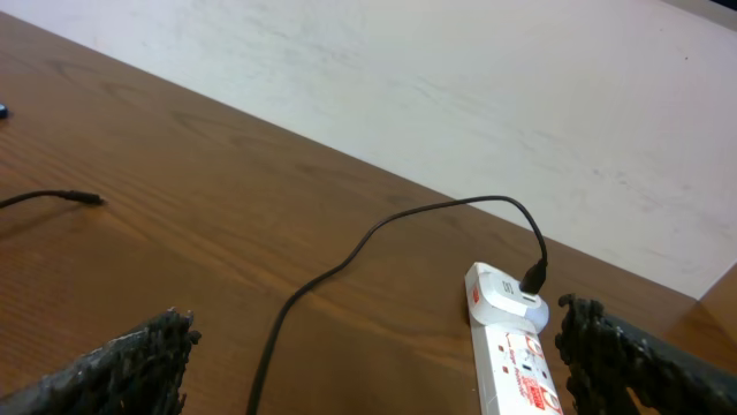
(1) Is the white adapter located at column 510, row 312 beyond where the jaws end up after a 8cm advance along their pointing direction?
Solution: yep
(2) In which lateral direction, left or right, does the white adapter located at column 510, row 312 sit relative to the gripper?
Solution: right
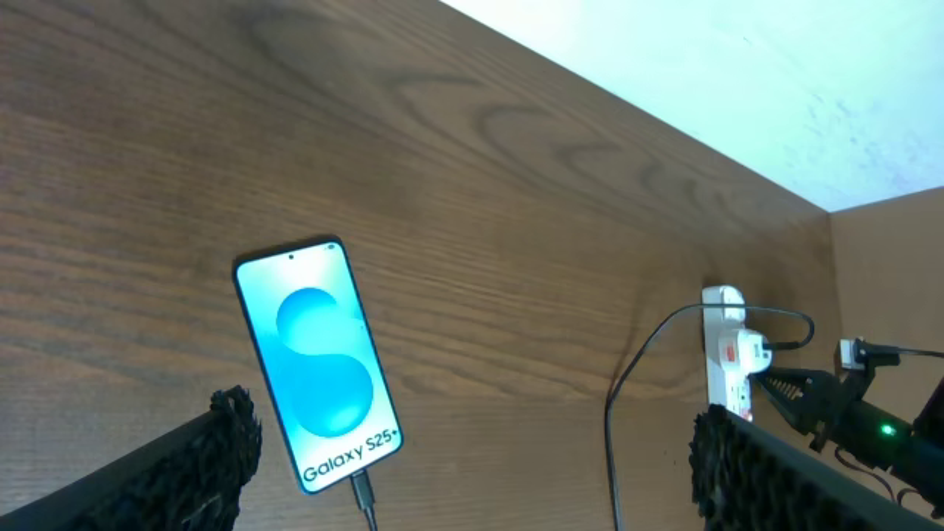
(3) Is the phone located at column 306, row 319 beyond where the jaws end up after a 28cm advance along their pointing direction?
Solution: nope
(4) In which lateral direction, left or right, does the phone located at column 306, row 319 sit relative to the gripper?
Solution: left
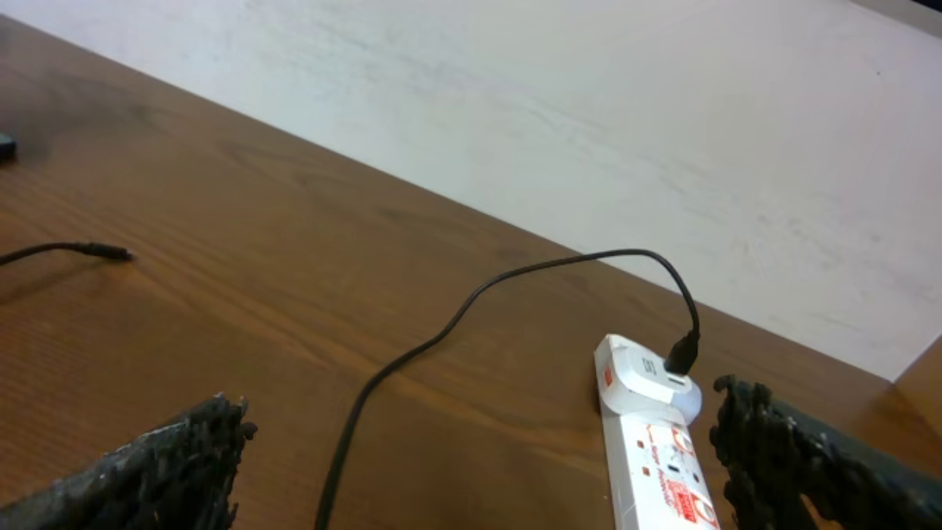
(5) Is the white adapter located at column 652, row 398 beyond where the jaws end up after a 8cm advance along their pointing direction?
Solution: yep
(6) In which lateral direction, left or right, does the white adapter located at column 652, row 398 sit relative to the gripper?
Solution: right
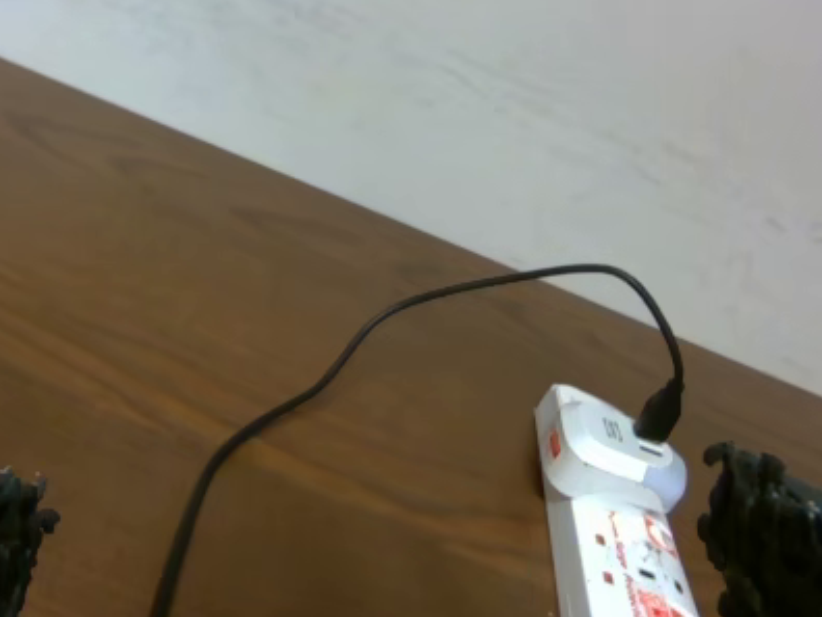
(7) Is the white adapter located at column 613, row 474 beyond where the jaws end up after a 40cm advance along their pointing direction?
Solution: nope
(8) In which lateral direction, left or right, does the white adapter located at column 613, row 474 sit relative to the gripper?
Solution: right
